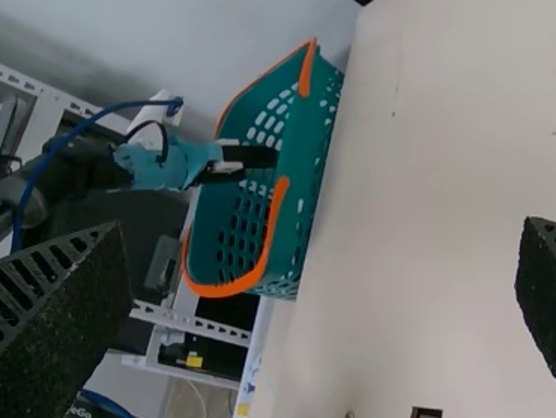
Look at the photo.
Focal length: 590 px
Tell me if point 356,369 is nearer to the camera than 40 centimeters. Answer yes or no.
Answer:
no
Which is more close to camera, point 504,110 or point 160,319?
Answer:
point 504,110
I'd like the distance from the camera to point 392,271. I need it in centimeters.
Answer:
61.3 centimeters
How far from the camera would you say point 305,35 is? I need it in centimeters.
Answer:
108.6 centimeters
